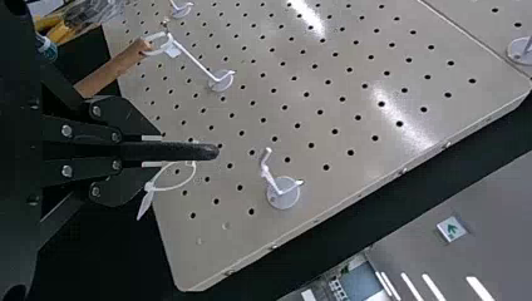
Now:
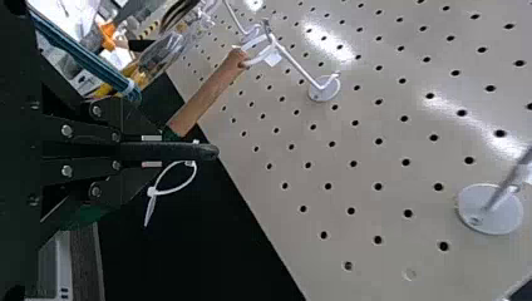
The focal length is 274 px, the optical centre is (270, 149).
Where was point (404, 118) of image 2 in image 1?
[263, 120]
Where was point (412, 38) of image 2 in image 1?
[292, 57]
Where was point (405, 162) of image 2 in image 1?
[252, 152]
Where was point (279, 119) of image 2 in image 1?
[181, 97]
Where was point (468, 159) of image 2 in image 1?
[287, 159]
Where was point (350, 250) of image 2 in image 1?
[197, 205]
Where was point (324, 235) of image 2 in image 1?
[185, 192]
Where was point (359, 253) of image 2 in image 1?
[202, 208]
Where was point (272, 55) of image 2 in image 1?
[172, 49]
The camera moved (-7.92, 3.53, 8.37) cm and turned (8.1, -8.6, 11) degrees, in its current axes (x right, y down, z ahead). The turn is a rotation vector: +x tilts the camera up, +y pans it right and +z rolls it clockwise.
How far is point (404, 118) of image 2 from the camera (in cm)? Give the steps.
Match in image 1: (263, 120)
Lens distortion: small
With the camera's turn undone = (263, 120) rotated by (-8.1, 8.6, -11) degrees = (302, 157)
Shift in x = 302 - 404 = -102 px
Pixels from centre = 302 - 270 = 32 px
Depth = (focal length * move right - pixels from centre * move ahead) / shift = (274 * (-7.92) - 32 * 8.37) / (-102) = (-2170.08 - 267.84) / (-102) = -2437.92 / (-102) = 23.9 cm
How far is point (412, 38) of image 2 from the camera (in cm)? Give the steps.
Match in image 1: (292, 57)
Lens distortion: small
With the camera's turn undone = (292, 57) rotated by (-8.1, 8.6, -11) degrees = (318, 91)
Shift in x = 318 - 412 = -94 px
Pixels from centre = 318 - 270 = 48 px
Depth = (focal length * move right - pixels from centre * move ahead) / shift = (274 * (-7.92) - 48 * 8.37) / (-94) = (-2170.08 - 401.76) / (-94) = -2571.84 / (-94) = 27.4 cm
